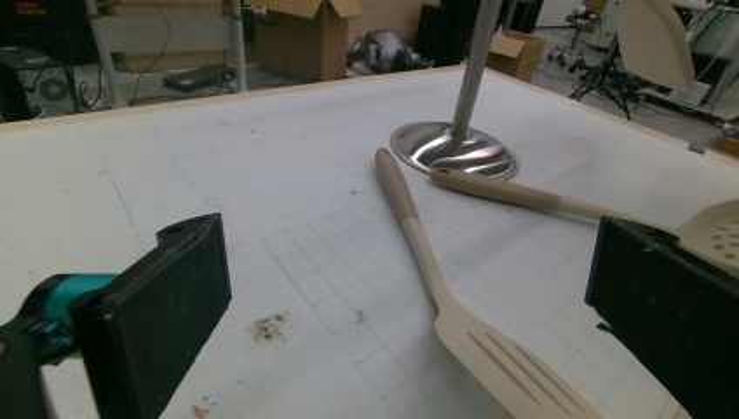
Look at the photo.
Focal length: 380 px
Which is the more distant of point 89,46 and the turner at 488,350?
Point 89,46
I'm checking: point 269,21 further than 100 centimeters from the camera? Yes or no?
Yes
Estimate how far from the lens point 65,35 is. Use cm.
204 centimeters
Q: distance between point 283,23 and point 527,302, in cm?
240 centimeters
What depth does the camera see point 527,302 at, in cm?
26 centimeters
How far back from the lens is point 283,23, in cm?
226 centimeters
Point 63,30 is further than point 227,124 by how much, in cm?
160 centimeters
